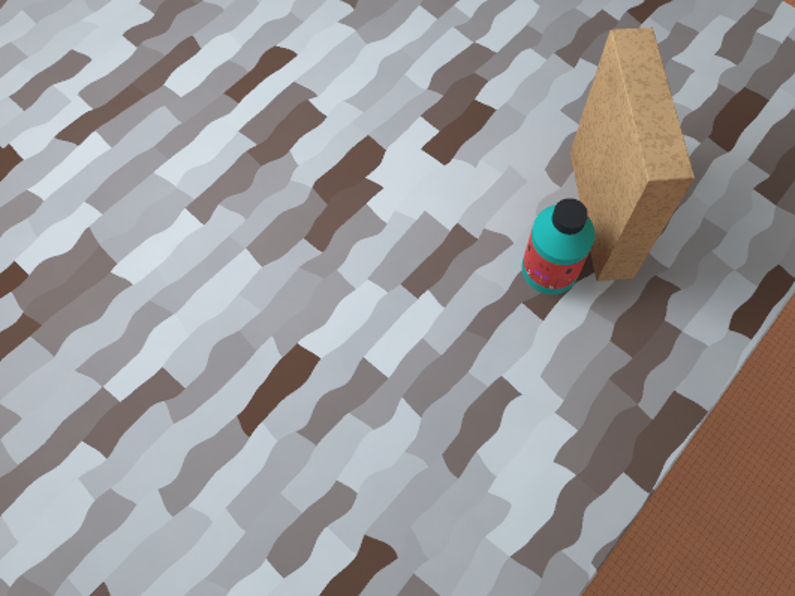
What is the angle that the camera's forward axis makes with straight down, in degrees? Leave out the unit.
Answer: 22
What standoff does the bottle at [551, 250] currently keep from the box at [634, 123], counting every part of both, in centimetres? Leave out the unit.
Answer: 1.5
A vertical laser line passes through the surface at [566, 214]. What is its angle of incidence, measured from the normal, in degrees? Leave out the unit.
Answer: 1
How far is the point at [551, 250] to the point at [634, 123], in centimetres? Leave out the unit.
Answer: 14.0
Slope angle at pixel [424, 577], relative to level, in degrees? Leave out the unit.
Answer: 0
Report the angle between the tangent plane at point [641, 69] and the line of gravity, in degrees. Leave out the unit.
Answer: 90
